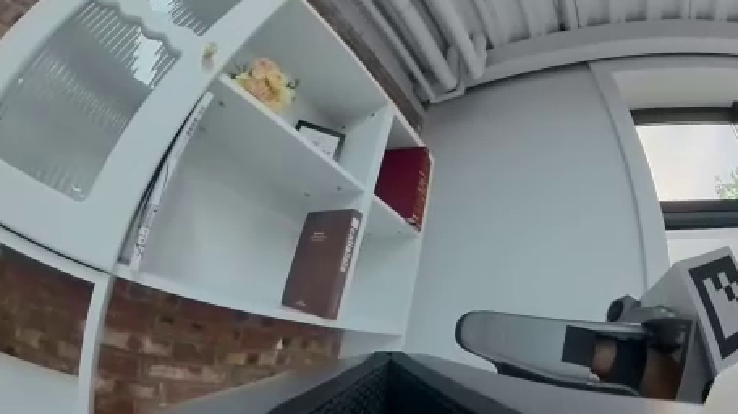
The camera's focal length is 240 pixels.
The tall dark brown hardcover book seen at (326, 245) — how long is it? Tell me briefly.
Looks like 23.5 centimeters.
distance from camera to the tall dark brown hardcover book seen at (326, 245)? Tell me briefly.
53.6 centimeters, roughly.
